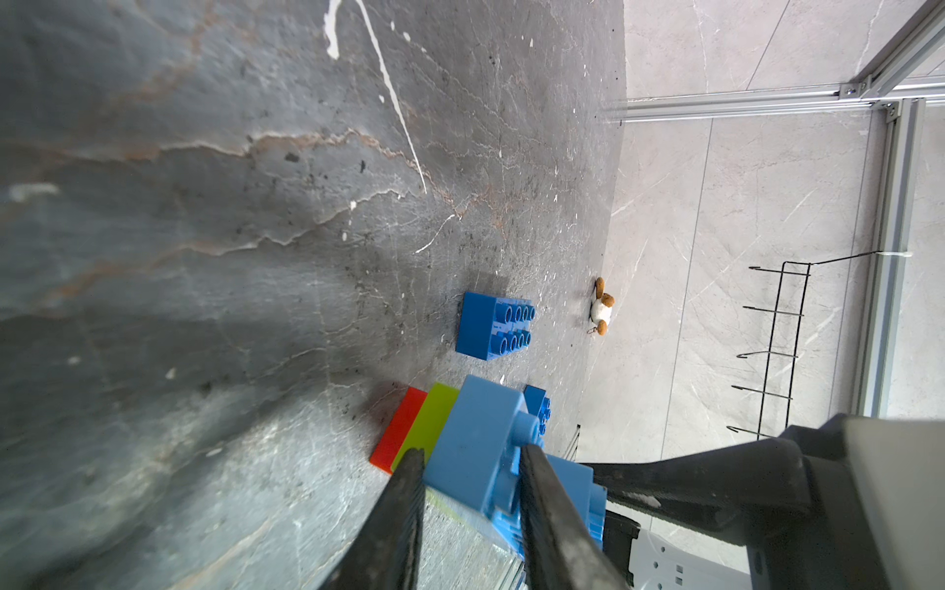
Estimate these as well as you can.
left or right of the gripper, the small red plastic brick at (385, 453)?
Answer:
left
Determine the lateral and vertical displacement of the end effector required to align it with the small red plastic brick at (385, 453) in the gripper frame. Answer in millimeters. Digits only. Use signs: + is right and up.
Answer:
-33, -26
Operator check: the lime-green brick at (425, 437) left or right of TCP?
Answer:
left
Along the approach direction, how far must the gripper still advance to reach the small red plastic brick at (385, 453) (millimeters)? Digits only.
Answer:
25
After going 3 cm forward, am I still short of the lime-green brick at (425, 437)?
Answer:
Nope
